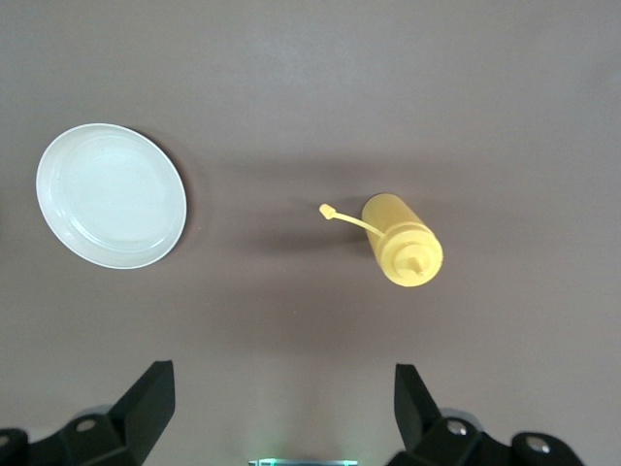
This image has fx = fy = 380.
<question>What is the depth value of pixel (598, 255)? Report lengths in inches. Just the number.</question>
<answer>21.6</answer>
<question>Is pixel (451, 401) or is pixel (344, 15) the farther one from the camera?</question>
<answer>pixel (451, 401)</answer>
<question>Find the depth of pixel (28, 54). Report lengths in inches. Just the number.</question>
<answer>18.3</answer>
